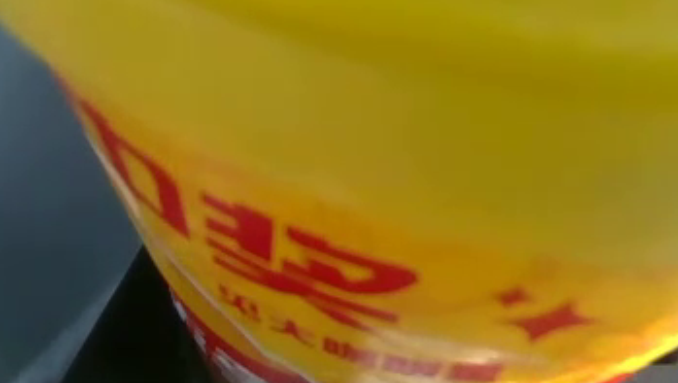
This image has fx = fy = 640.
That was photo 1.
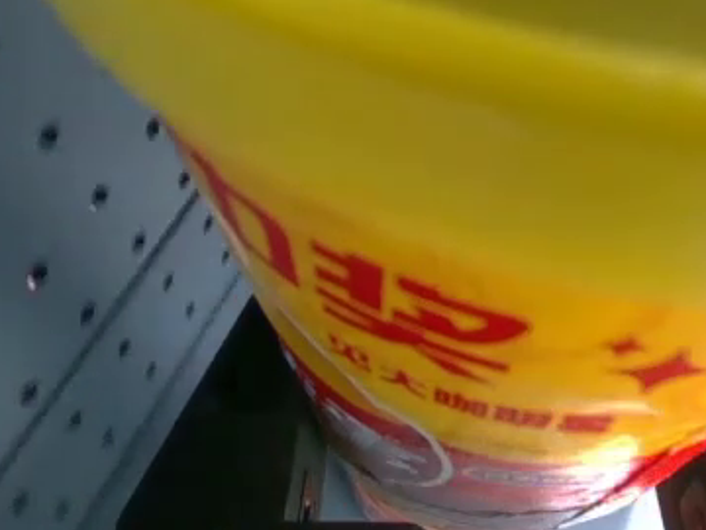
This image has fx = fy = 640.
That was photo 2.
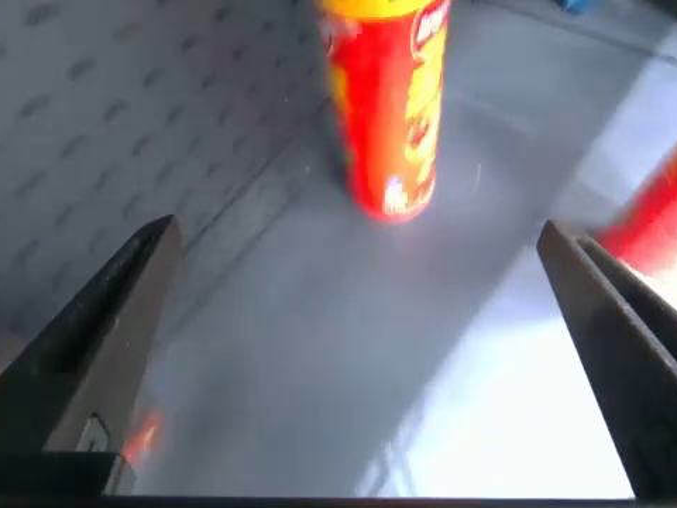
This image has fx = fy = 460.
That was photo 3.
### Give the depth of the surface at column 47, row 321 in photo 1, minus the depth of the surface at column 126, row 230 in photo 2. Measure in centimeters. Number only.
6.4

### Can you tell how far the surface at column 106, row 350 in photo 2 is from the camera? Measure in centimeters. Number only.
20.7

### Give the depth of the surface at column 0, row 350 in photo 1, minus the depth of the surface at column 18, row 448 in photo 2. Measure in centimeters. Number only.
6.6

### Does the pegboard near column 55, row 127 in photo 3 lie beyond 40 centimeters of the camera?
No

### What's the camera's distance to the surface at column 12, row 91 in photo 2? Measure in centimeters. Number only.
14.7

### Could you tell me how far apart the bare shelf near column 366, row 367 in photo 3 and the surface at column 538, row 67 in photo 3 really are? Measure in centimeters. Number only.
31.3

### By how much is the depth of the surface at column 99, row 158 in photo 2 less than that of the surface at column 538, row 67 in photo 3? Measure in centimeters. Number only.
24.6

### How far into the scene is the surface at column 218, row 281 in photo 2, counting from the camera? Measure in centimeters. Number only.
25.3

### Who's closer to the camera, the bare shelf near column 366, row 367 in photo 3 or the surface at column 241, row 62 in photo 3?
surface at column 241, row 62 in photo 3

